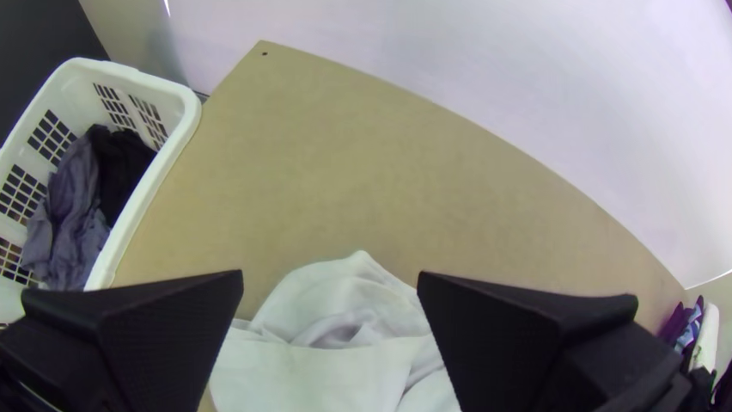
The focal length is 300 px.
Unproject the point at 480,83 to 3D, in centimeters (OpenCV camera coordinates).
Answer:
(19.6, -20.0, 43.9)

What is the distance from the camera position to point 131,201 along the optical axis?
0.233 meters

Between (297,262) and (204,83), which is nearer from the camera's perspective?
(297,262)

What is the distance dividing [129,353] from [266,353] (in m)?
0.168

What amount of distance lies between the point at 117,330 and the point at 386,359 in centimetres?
17.6

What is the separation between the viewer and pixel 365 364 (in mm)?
174

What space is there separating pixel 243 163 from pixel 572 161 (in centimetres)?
56.8

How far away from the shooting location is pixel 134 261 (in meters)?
0.225

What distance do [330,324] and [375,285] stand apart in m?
0.047

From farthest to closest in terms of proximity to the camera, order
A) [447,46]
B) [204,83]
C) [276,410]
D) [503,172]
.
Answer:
[204,83]
[447,46]
[503,172]
[276,410]

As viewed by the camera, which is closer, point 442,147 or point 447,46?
point 442,147

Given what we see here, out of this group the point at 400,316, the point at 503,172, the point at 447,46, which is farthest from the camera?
the point at 447,46

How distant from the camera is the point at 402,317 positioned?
24.7 centimetres

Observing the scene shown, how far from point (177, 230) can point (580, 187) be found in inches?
27.57

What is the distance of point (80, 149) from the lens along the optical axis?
369 mm

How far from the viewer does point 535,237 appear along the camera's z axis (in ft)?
1.068

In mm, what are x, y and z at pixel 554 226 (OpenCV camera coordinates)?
(255, 28, 339)

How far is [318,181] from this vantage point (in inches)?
11.56

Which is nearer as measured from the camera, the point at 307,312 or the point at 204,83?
the point at 307,312

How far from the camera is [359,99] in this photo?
0.342 meters

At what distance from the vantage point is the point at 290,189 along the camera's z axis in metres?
0.285

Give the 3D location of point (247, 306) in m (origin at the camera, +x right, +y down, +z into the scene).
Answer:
(-0.103, 0.091, 0.239)

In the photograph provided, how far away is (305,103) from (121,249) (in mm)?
262
